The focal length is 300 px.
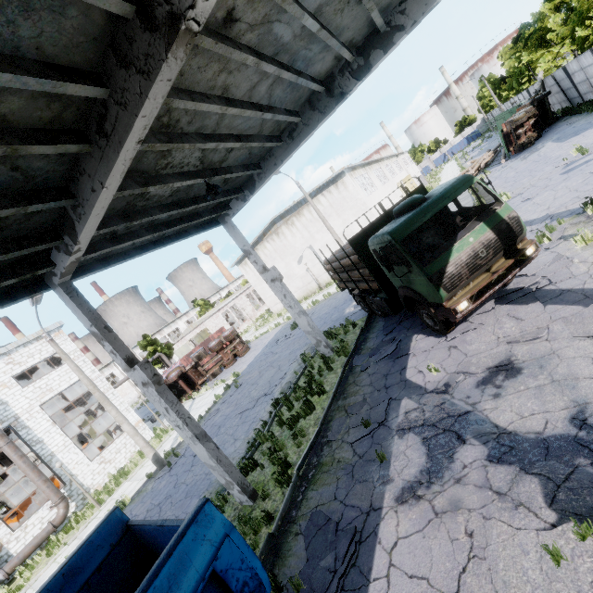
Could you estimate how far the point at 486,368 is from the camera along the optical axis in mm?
6664

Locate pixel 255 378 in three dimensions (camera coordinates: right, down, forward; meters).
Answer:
(-2.60, 5.17, 18.69)

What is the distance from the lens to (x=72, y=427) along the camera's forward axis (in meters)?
30.5

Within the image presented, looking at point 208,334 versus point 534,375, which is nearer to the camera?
point 534,375

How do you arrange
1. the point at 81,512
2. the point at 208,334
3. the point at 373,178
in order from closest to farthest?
the point at 81,512 < the point at 373,178 < the point at 208,334

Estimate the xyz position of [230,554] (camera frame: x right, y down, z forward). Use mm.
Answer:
(-645, 2512, 2887)

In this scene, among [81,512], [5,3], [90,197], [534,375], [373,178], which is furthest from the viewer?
[373,178]

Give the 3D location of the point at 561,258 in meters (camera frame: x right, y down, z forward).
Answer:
(7.53, -1.09, 8.41)

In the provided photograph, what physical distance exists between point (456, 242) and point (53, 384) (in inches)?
1019

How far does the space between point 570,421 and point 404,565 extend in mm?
3413

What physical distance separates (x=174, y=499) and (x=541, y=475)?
1203 cm

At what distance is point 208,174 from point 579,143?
21097 millimetres

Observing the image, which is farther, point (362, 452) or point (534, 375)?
point (362, 452)

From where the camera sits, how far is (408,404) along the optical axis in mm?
7453

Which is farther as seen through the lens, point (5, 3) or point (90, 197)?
point (90, 197)

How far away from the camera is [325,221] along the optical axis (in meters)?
22.6

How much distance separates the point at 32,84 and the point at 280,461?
9.48 meters

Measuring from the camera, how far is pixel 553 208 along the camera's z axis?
461 inches

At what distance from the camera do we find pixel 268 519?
23.0 feet

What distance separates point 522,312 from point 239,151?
9207mm

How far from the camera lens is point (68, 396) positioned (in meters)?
27.1

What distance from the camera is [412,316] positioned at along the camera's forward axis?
11.5 metres

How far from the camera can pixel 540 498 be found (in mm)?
4078
